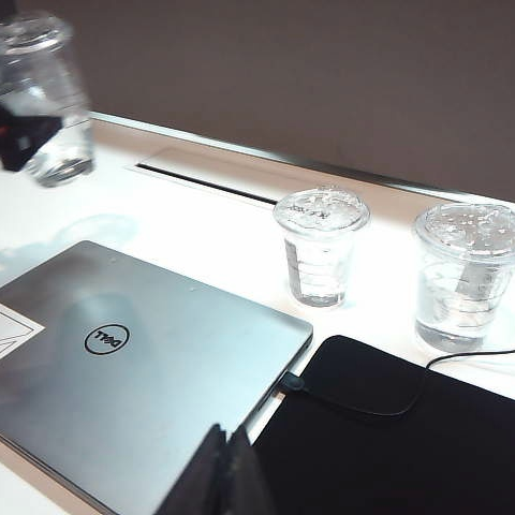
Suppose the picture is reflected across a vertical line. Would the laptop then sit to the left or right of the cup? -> right
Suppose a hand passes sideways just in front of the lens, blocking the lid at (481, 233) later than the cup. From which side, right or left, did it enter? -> left
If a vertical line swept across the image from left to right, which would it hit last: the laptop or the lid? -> the lid
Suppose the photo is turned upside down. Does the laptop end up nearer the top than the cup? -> yes
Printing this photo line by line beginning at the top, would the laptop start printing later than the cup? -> yes
